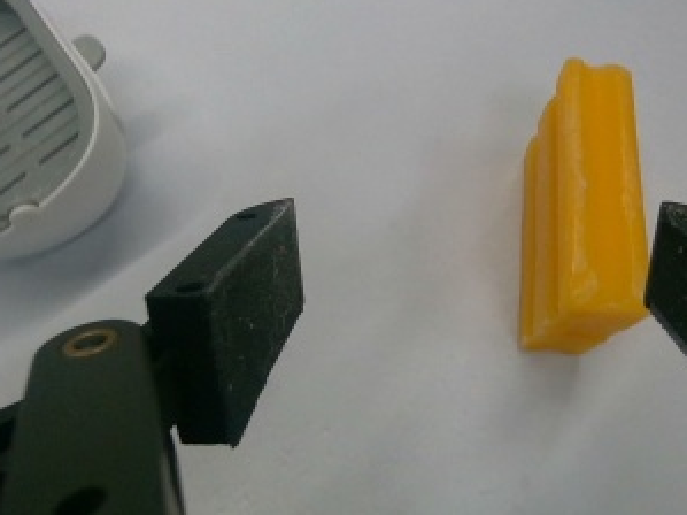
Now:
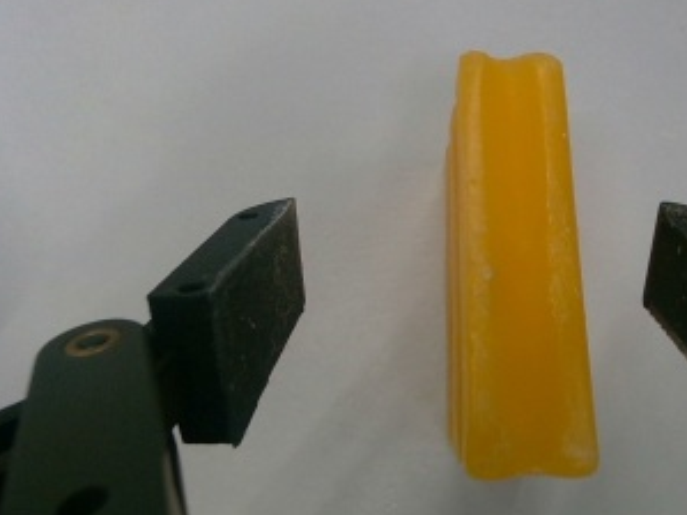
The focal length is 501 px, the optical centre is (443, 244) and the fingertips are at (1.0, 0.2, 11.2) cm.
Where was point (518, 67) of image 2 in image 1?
[603, 75]
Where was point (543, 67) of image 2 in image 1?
[620, 77]
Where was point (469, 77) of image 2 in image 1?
[570, 77]
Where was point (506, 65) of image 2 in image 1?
[595, 72]
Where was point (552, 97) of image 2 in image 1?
[626, 102]
